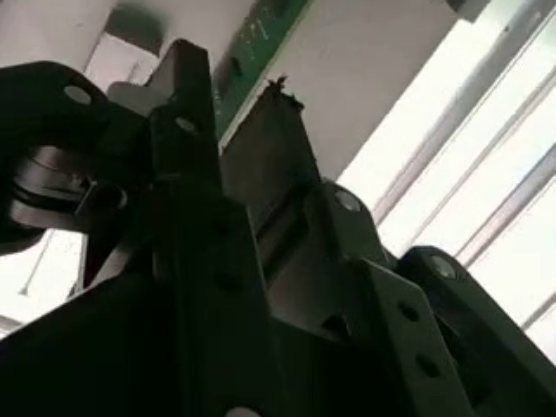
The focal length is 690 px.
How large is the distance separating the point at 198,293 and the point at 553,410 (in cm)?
5.6

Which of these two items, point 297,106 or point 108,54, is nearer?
point 297,106

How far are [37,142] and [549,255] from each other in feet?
0.72

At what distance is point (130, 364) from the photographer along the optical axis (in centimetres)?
7.4

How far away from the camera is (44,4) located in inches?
7.31

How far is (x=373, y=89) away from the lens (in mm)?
213

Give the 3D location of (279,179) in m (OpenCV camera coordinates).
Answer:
(0.000, -0.006, 0.132)

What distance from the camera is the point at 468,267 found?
10.56 inches

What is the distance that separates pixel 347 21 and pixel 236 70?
3.5 cm

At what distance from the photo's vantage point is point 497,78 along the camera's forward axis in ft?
0.73

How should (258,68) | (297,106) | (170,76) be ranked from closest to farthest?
(170,76) → (297,106) → (258,68)

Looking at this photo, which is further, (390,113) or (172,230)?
(390,113)

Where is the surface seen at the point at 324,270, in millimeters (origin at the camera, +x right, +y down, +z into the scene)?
(7, 9, 107)

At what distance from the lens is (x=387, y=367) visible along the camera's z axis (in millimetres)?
86

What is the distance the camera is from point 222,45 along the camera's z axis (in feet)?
0.65

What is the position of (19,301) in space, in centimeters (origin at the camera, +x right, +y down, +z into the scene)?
(-10.3, 3.8, 26.6)

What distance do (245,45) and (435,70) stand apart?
6.3cm

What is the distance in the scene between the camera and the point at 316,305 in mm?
106

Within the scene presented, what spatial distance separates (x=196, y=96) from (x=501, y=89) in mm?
132

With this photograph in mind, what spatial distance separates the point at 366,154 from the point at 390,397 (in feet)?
0.52

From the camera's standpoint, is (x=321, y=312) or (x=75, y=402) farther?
(x=321, y=312)

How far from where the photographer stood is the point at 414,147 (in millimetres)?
235

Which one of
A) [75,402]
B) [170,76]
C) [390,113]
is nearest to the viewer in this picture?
[75,402]
